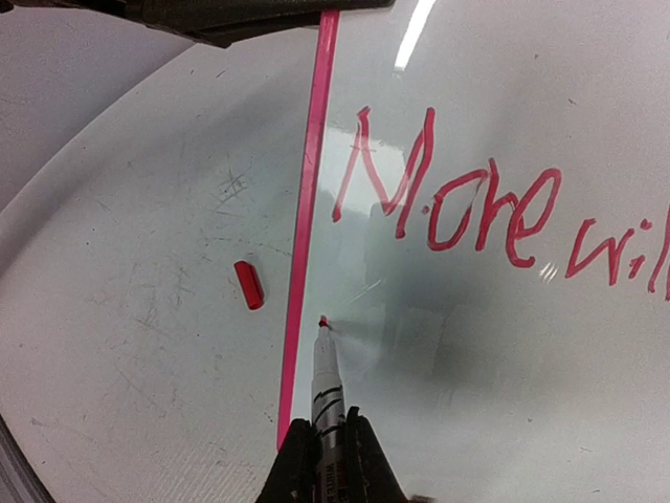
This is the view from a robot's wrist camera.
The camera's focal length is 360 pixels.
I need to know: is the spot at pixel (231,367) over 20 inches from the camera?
No.
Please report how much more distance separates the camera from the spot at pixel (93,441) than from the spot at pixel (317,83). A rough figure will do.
4 inches.
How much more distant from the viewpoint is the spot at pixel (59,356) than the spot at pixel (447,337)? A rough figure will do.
5 inches.
